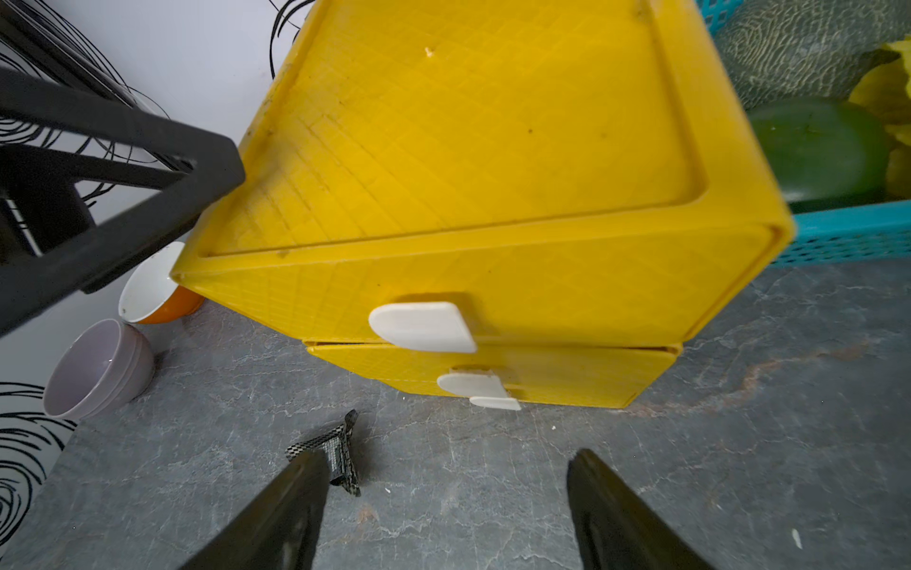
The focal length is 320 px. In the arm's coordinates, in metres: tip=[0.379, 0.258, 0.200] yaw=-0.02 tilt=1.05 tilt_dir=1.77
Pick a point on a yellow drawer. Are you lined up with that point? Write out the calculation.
Yellow drawer: pixel (596, 376)
Going straight down, the gripper lands at: (531, 482)
Offset right in the image ≈ 0.052 m
Offset up in the image ≈ 0.043 m
Image right, in the arm's axes = (cos(yaw), sin(yaw)) = (cos(-0.02), sin(-0.02)) = (1.000, -0.020)
Image up, in the arm's axes = (-sin(yaw), cos(yaw)) = (0.020, 1.000)
Move = offset right × image right + offset up × image up = 0.052 × (1.000, -0.020) + 0.043 × (0.020, 1.000) = (0.053, 0.042) m
Goal = tip + move = (0.379, 0.258) + (0.053, 0.042) = (0.432, 0.300) m
Distance to move = √(0.053² + 0.042²) = 0.068 m
Lined up (within 0.02 m)? 0.068 ≥ 0.02, so no
